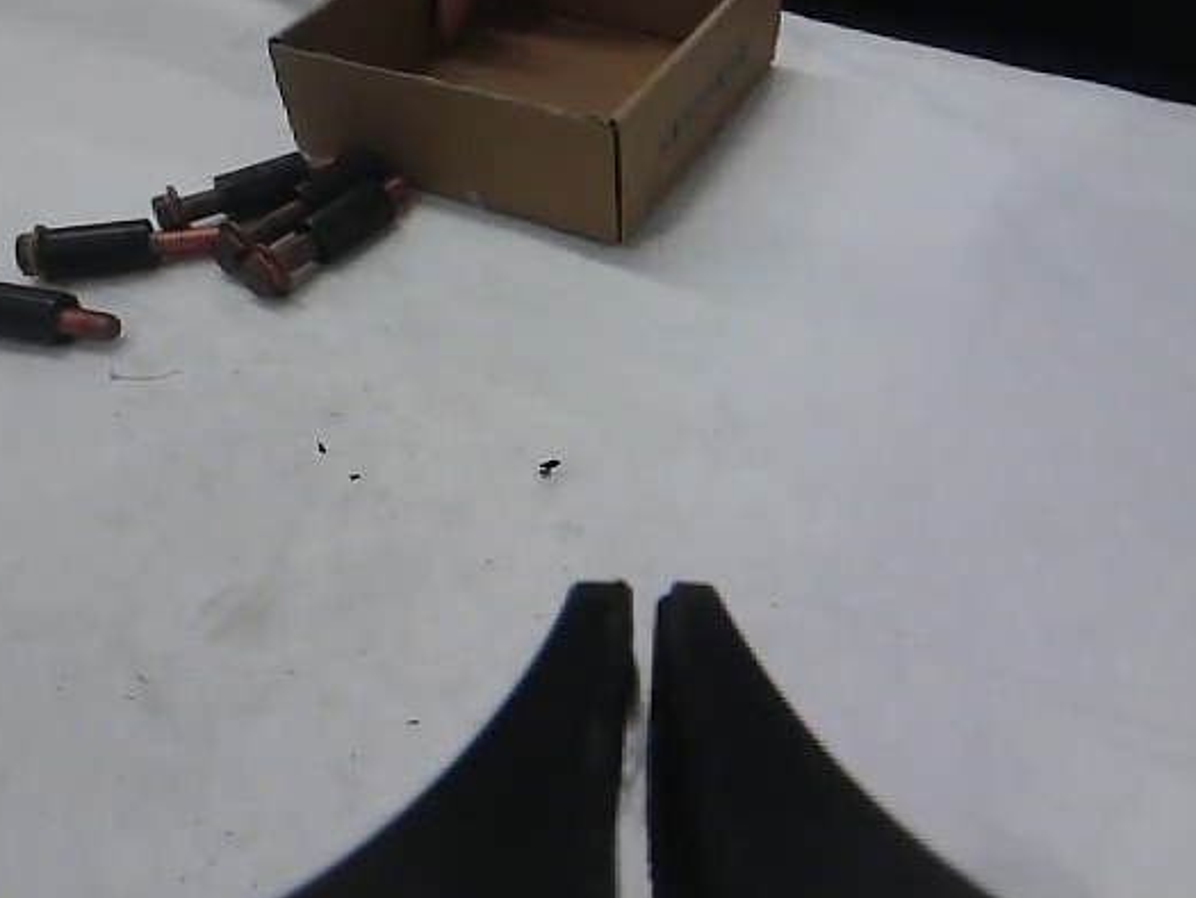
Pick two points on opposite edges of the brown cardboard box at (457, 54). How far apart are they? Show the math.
Real span ~ 18.2 cm
Endpoints: (296, 25), (737, 105)
Span in pixels = sqrt((737 - 296)**2 + (105 - 25)**2) = 448 px
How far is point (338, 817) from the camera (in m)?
0.268
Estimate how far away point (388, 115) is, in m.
0.430
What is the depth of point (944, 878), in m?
0.069
